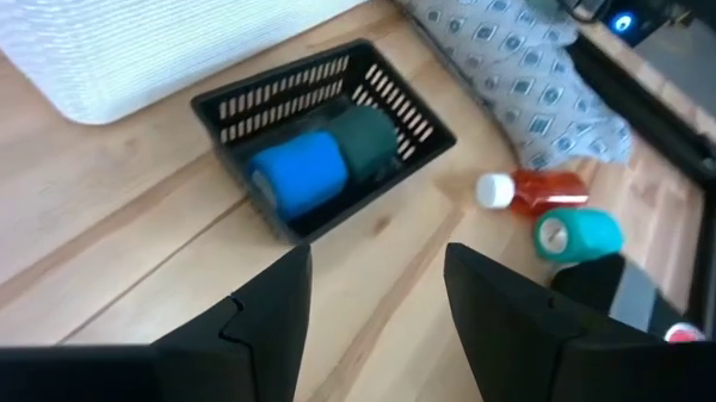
(1) How far does the teal roll at [579, 235] sit from the blue tub at [298, 173]? (in millimeters)
Solution: Somewhere around 227 millimeters.
(2) Need to know the nearer one: the blue tub at [298, 173] or the spot at [267, 16].
Solution: The closer one is the blue tub at [298, 173].
(3) please estimate depth for the white cap at [494, 191]
(in millimeters)
Solution: The camera is 323 millimeters from the white cap at [494, 191].
(4) Say the depth of the teal roll at [579, 235]. (in millimeters)
Solution: Depth: 309 millimeters.
(5) what depth is the green tub at [358, 143] at
(in millimeters)
Solution: Roughly 270 millimeters from the viewpoint.
(6) Is the spot at [485, 178] nearer to the point the photo was taken from than the spot at [425, 316]?
Solution: No
